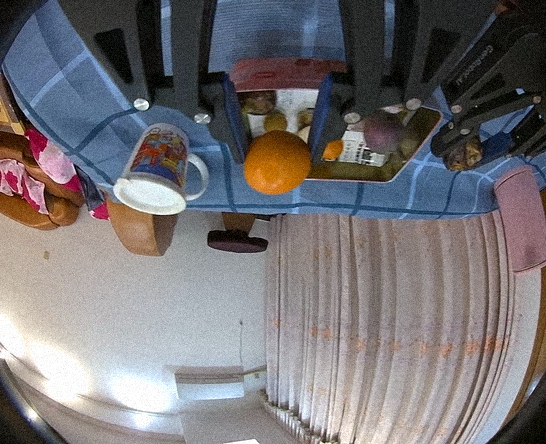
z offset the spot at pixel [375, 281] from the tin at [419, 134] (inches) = 42.5
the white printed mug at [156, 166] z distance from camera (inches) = 7.9
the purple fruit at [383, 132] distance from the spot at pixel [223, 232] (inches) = 75.7
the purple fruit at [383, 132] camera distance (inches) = 7.4
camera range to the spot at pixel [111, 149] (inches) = 8.5
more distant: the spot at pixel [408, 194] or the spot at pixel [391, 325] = spot at pixel [391, 325]
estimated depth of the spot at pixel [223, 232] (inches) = 77.6
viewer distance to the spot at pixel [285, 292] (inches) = 83.3
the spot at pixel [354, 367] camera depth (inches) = 43.7
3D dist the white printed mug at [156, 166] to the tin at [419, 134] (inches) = 11.7
